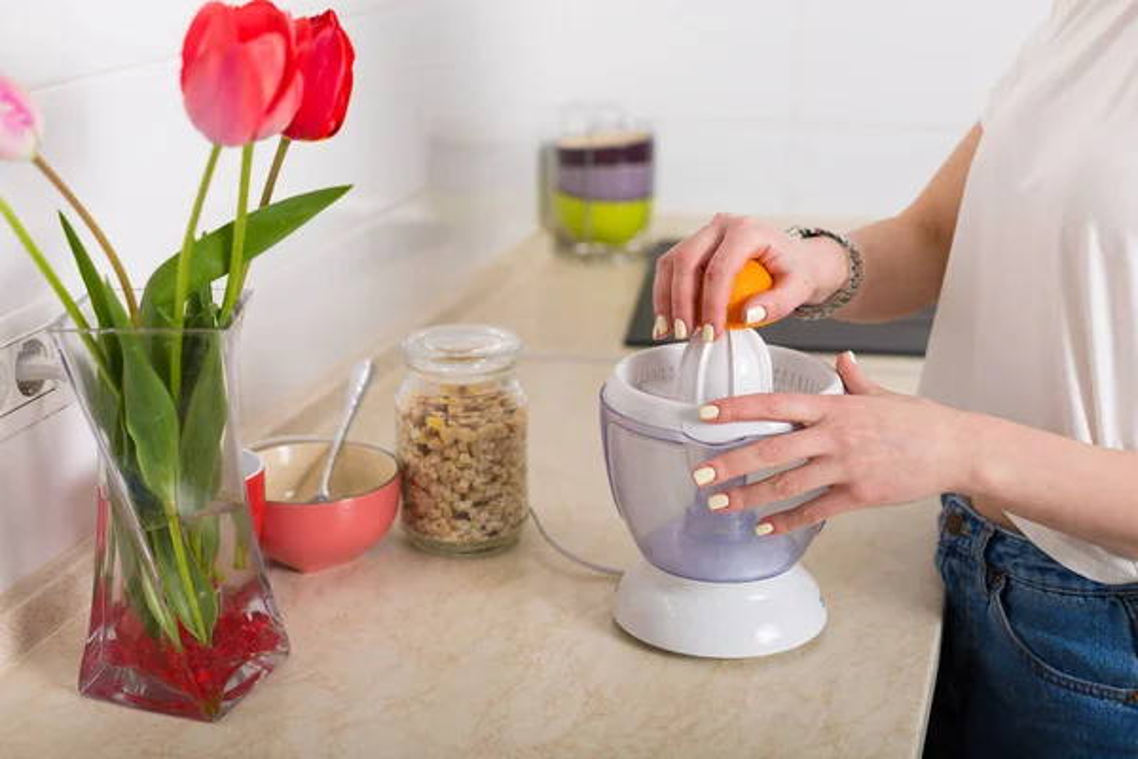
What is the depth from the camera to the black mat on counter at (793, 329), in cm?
184.1
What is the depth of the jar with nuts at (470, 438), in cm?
119.4
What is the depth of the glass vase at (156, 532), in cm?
96.2
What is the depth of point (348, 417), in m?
1.25
